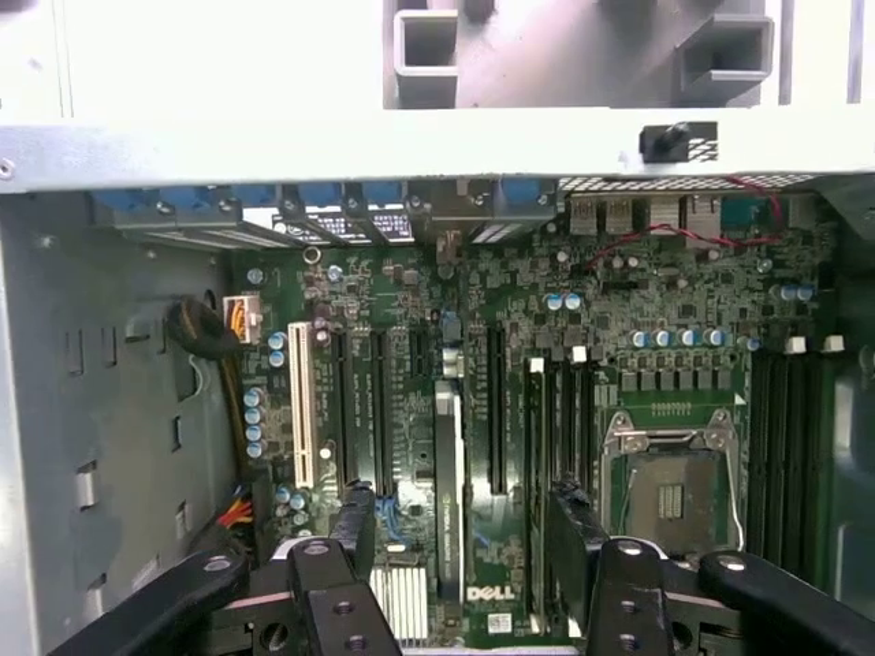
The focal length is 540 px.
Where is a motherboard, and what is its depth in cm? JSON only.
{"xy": [454, 372], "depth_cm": 22.7}
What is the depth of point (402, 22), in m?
0.248
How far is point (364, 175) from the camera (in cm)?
13.4
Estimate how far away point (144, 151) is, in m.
0.131
